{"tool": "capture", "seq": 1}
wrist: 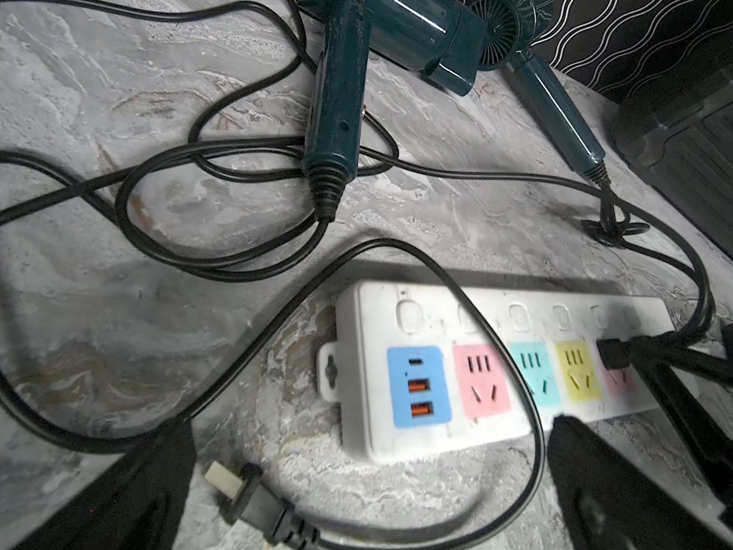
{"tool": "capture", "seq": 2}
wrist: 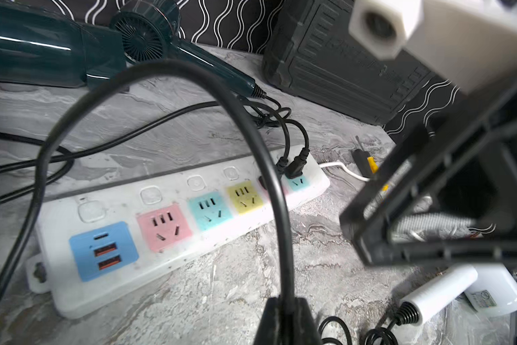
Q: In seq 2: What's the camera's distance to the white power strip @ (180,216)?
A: about 207 mm
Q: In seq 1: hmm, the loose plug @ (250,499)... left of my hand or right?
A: left
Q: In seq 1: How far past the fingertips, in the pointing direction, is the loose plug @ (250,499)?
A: about 21 mm
